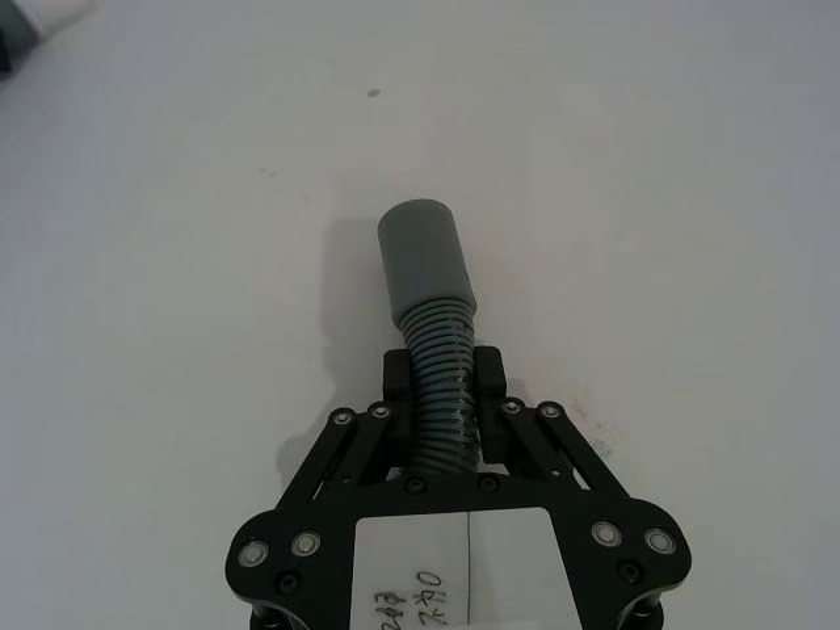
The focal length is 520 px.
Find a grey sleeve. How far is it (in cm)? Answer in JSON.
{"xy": [423, 260], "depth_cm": 17.4}
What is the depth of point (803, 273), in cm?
19.1
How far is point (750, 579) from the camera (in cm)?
15.3
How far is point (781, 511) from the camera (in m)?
0.160
